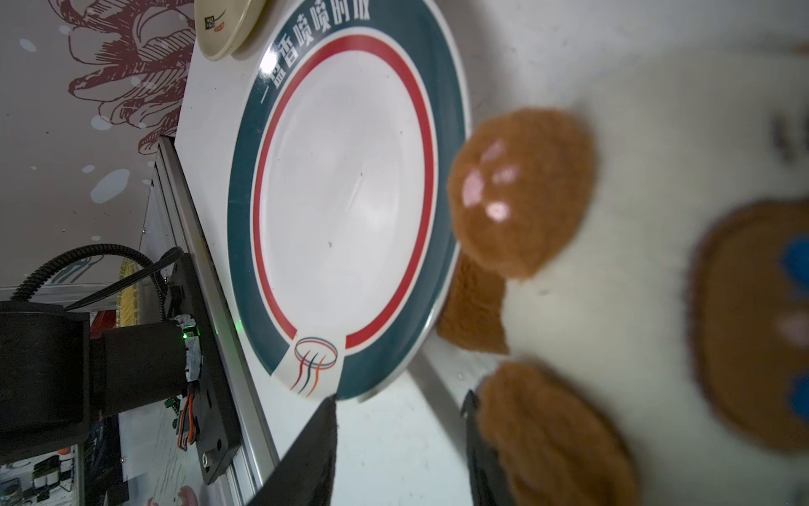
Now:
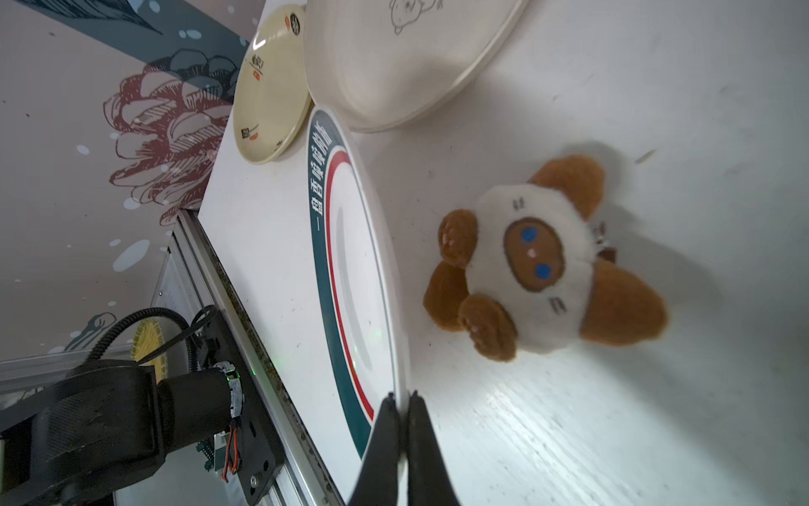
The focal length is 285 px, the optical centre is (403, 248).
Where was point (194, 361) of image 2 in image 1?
[163, 309]
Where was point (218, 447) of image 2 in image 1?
[181, 408]
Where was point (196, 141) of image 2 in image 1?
[172, 48]
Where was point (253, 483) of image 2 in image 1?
[205, 462]
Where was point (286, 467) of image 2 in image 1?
[242, 449]
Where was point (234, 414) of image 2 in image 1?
[190, 378]
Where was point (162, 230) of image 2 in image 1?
[143, 159]
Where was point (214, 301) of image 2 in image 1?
[185, 244]
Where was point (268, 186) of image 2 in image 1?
[234, 96]
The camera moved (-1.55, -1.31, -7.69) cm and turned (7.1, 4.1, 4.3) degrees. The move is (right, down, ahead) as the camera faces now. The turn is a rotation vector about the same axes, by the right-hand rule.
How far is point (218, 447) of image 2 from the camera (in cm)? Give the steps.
In image 1: (181, 408)
Lens distortion: small, but non-square pixels can throw off triangulation
Estimated depth: about 31.9 cm
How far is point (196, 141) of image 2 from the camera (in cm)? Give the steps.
In image 1: (172, 48)
Lens distortion: small, but non-square pixels can throw off triangulation
Estimated depth: about 44.0 cm
